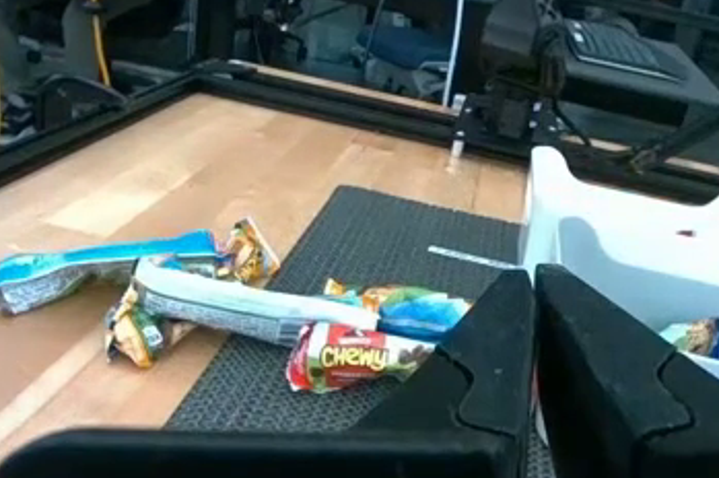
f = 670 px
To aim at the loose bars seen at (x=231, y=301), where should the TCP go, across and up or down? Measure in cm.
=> Adjust 13.4 centimeters left and 13.7 centimeters down.
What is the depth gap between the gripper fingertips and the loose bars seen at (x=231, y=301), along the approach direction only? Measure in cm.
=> Roughly 23.0 centimeters ahead of the tips.
